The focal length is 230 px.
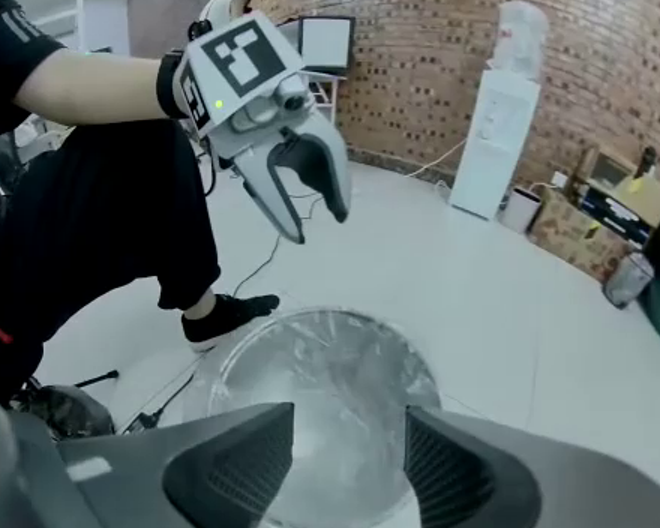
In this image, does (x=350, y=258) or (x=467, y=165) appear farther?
(x=467, y=165)

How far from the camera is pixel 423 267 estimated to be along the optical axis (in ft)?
2.781

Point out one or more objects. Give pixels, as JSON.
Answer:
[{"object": "basket", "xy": [320, 408]}]

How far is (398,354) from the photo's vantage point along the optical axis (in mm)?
260

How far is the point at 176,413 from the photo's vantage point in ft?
1.368

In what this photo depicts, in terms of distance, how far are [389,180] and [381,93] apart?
0.755 m

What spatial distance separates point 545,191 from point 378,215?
3.705ft

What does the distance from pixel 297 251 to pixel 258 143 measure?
733mm

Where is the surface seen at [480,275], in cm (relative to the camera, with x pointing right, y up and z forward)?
(62.0, -3.2, 82.0)

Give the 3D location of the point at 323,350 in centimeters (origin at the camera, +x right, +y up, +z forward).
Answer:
(-1.1, -12.1, 30.4)

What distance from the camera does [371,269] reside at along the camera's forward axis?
83.5cm

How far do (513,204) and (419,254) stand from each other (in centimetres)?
83.5

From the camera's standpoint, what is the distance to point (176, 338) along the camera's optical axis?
0.581 m

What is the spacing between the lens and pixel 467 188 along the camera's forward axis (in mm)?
1238

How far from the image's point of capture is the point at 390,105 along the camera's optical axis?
64.57 inches

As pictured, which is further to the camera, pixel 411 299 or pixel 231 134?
pixel 411 299

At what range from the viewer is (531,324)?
613 mm

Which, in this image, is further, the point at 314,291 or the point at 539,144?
the point at 539,144
